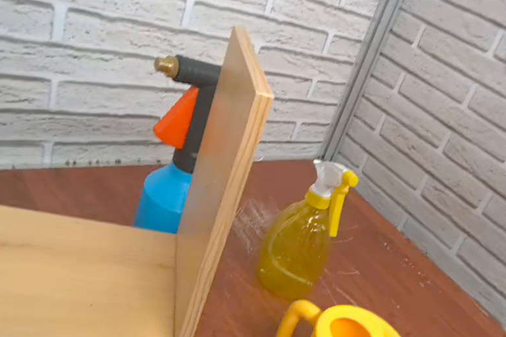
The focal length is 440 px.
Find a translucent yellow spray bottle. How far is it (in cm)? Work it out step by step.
Pixel: (295, 247)
Edge pixels: (278, 295), (330, 162)
Span in pixels = √((330 - 278)² + (295 - 162)²) = 143 px
True span ≈ 17.9 cm
Depth = focal length · true span / span in pixels = 440 · 17.9 / 143 = 55.1 cm
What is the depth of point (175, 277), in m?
0.428
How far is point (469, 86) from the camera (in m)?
0.785
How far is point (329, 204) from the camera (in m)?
0.528
